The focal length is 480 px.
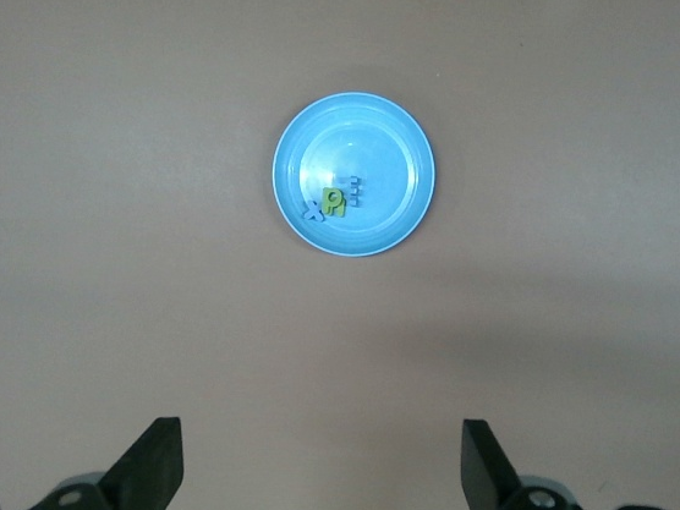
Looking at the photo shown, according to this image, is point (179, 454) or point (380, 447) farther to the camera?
point (380, 447)

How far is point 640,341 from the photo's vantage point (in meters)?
0.618

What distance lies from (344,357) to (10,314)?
0.449 metres

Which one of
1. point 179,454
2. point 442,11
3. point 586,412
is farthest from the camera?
point 586,412

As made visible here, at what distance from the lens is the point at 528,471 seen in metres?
0.637

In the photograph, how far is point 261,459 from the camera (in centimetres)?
64.5

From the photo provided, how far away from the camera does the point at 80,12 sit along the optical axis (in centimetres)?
59.8

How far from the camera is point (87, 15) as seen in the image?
1.963ft

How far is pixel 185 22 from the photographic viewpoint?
1.956ft

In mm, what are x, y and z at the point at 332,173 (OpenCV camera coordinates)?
(-10, -103, 603)

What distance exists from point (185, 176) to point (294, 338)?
0.252 meters

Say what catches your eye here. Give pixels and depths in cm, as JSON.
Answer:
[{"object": "blue plate", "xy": [384, 152], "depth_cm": 59.8}]

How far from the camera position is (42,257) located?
2.056 ft

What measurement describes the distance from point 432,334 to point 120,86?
1.674 feet

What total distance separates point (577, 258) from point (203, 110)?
0.518 meters

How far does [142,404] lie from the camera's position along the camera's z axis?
25.27 inches

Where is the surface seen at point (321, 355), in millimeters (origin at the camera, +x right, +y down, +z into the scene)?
(-25, 134, 630)

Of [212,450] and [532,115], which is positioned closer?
[532,115]
